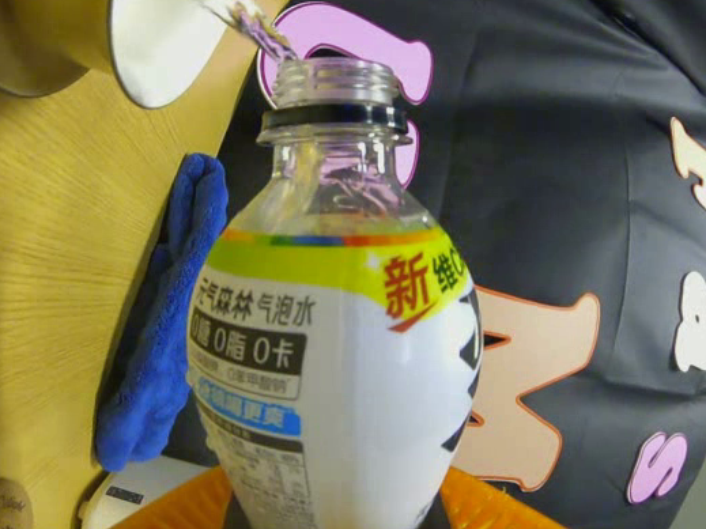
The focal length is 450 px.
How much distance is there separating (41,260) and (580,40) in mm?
1093

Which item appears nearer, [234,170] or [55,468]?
[55,468]

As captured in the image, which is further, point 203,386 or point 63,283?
point 63,283

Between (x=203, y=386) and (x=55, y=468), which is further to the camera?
(x=55, y=468)

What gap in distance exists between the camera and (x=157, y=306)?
14.21 inches

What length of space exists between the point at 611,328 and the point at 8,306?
88.3 centimetres

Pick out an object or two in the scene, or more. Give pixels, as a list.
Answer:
- water bottle (335,415)

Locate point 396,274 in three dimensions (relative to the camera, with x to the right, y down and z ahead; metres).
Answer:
(0.007, 0.002, 0.070)

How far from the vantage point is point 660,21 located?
29.40 inches

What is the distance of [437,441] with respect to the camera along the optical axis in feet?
0.254

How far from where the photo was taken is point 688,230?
0.855 metres

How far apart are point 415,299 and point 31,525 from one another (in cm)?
34.3

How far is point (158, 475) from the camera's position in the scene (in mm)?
364

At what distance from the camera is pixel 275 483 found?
76 millimetres

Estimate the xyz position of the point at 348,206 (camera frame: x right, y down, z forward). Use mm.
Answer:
(-1, -12, 77)

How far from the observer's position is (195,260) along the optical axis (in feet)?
1.248

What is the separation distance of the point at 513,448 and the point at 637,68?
3.443ft

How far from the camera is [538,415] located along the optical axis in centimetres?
66.0
